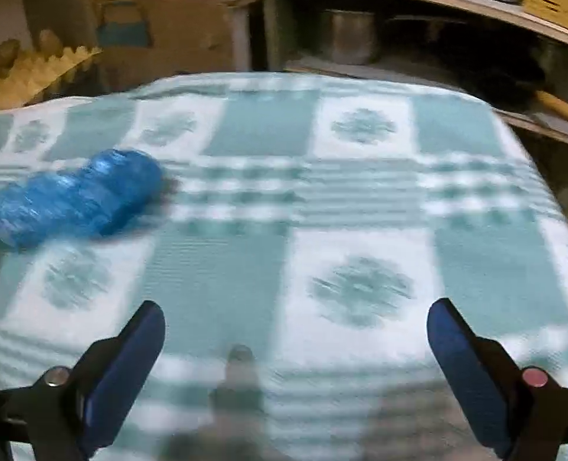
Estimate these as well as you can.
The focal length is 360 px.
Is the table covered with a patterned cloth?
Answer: Yes, a checked cloth covers the table.
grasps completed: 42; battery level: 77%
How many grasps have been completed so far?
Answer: So far, 42 grasps have been completed.
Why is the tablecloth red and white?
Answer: The tablecloth is actually green and white, not red and white.
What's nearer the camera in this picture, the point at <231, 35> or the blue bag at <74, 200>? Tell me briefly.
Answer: The blue bag at <74, 200> is in front.
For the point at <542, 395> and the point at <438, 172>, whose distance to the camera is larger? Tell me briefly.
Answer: That's the point at <438, 172>.
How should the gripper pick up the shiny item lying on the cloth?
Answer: Gently, around its middle, without squeezing hard.
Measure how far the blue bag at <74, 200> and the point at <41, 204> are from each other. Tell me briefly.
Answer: Around 1.0 in, point to point.
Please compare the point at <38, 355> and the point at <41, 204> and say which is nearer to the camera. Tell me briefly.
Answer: The closer one is the point at <38, 355>.
